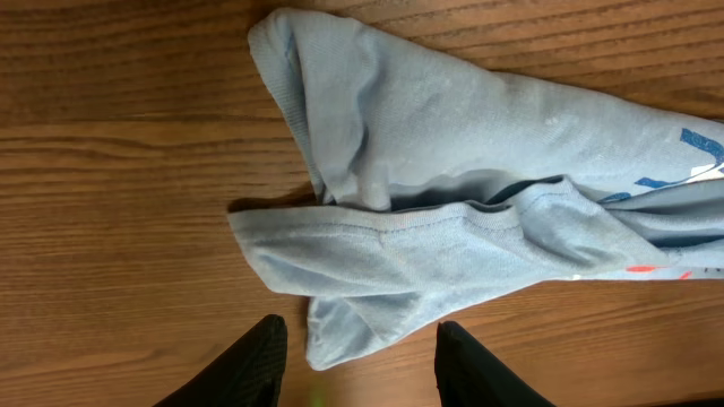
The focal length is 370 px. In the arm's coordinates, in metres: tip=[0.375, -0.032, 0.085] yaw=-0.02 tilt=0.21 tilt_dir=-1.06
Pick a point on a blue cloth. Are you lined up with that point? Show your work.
Blue cloth: at (503, 181)
Going straight down, the gripper lands at: (343, 182)
Gap right in the image ≈ 0.071 m
Gap up in the image ≈ -0.004 m
Image right, in the arm's axes = (cos(yaw), sin(yaw)) = (cos(-0.02), sin(-0.02)) = (1.000, -0.020)
Image up, in the arm's axes = (-sin(yaw), cos(yaw)) = (0.020, 1.000)
Move = gap right * image right + gap up * image up = 0.071 * (1.000, -0.020) + (-0.004) * (0.020, 1.000) = (0.071, -0.005) m
New position = tip + move = (0.375, -0.032) + (0.071, -0.005) = (0.446, -0.037) m
Length of the move = sqrt(0.071^2 + (-0.005)^2) = 0.071 m
Lined up (within 0.02 m)? 0.071 >= 0.02, so no
